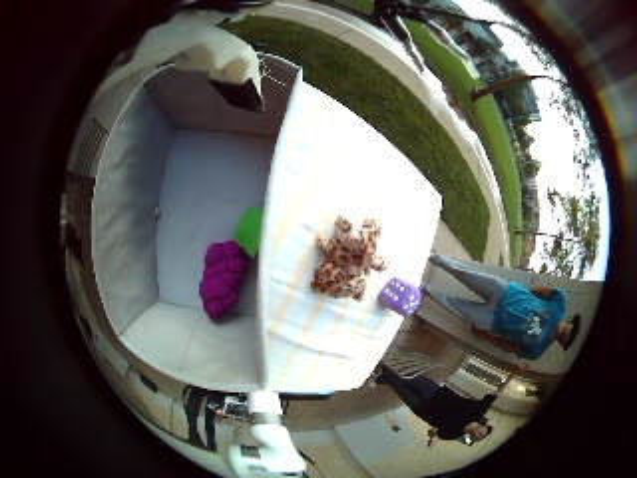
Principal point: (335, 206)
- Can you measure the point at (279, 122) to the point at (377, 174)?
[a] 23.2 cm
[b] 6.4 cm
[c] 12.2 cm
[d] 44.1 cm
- a
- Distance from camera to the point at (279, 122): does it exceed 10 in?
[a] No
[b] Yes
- a
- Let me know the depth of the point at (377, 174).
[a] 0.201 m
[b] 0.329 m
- b
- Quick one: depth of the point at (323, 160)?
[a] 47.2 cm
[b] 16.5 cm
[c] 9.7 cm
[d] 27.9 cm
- d
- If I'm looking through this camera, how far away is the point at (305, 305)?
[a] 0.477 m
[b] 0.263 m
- b
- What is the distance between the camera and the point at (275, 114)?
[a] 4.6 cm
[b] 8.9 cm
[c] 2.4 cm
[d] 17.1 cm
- d
